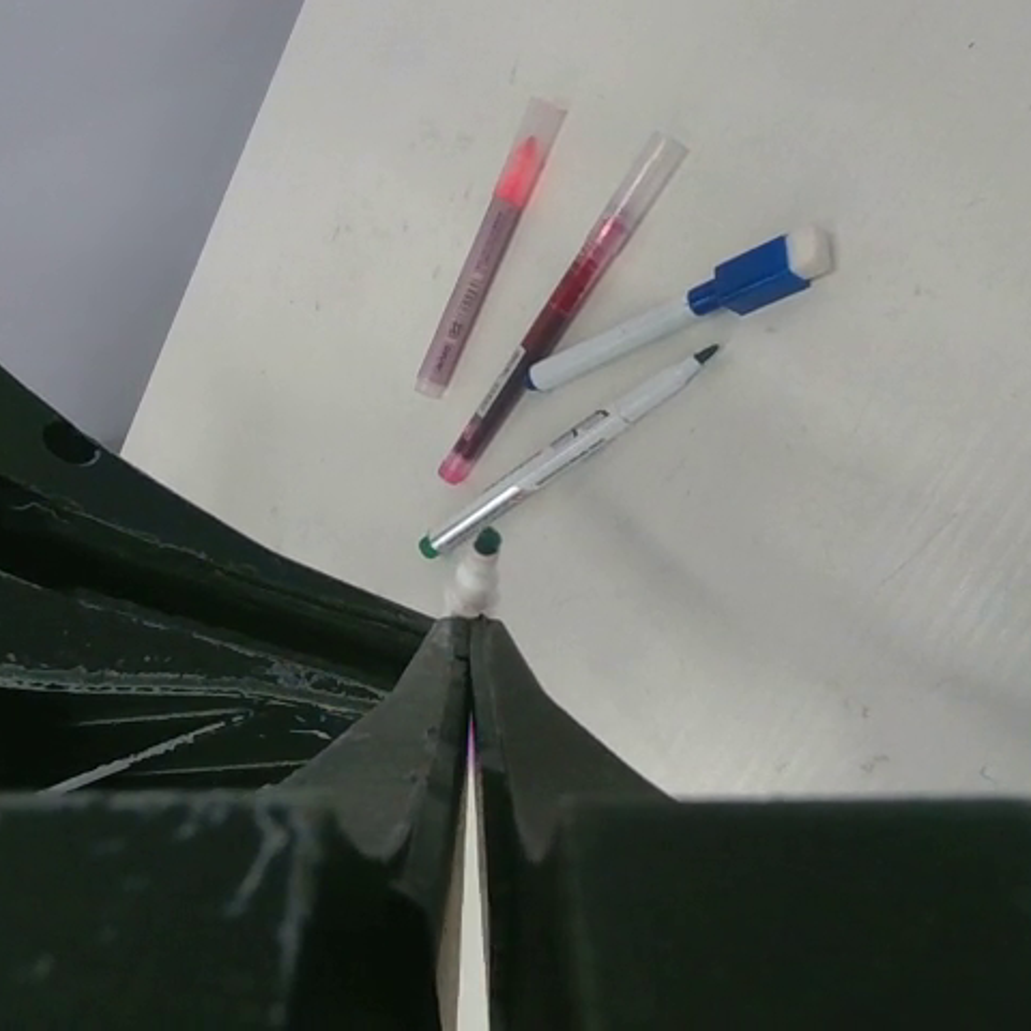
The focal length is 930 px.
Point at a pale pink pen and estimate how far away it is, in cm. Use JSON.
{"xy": [544, 117], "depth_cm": 35.3}
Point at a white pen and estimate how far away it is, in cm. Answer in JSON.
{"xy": [602, 428], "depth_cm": 30.2}
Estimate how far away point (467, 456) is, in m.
0.343
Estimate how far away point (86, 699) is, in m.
0.145
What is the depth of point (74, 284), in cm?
64.8
